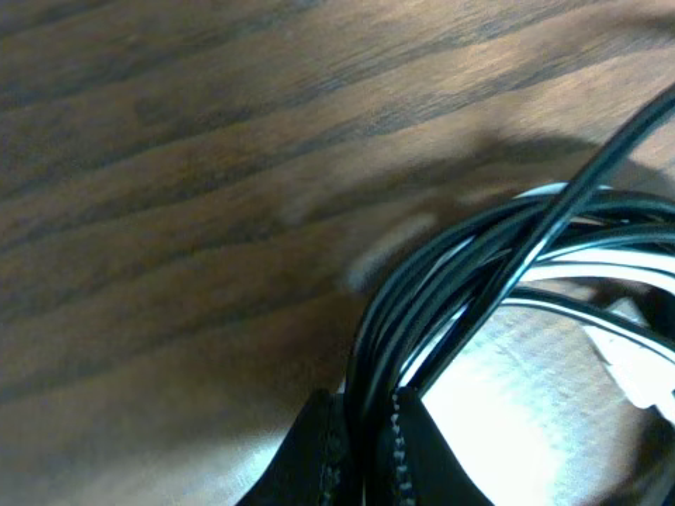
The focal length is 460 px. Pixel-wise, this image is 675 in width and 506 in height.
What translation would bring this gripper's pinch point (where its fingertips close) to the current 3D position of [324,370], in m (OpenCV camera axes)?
(-0.008, -0.008, 0.005)

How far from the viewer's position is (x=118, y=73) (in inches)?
3.27

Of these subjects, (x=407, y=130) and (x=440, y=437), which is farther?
(x=407, y=130)

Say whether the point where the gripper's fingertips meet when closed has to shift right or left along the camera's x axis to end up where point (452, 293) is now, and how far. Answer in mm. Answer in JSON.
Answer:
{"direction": "right", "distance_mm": 18}

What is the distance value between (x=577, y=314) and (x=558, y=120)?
44 mm

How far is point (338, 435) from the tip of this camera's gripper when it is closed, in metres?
0.014

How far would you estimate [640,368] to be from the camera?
108 mm

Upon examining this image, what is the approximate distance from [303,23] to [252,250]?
0.147 ft

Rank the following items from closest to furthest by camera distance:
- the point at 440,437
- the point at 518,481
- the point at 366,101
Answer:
the point at 440,437 → the point at 366,101 → the point at 518,481

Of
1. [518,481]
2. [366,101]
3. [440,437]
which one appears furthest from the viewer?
[518,481]

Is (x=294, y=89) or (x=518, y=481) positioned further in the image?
(x=518, y=481)

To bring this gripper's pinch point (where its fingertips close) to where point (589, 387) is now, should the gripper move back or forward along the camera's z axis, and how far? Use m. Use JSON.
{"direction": "forward", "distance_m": 0.019}

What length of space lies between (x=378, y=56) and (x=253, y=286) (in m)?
0.052

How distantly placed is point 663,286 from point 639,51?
54 mm

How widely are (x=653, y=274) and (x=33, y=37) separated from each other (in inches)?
5.12

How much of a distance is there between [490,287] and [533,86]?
4.6cm

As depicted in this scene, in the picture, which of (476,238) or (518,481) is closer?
(476,238)

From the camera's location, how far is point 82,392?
0.303 feet

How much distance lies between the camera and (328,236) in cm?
9.5

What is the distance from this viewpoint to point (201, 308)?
0.093m

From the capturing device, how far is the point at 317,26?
0.286 feet

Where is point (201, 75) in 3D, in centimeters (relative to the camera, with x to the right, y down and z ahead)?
(-2.5, -3.3, 8.5)

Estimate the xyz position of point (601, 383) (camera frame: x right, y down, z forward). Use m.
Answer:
(0.069, 0.034, 0.114)

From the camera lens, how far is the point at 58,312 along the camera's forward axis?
3.50 inches

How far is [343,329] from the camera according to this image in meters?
0.099

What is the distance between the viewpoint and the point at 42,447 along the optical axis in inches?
3.66

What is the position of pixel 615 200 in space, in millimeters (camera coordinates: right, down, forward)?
(60, -11, 95)
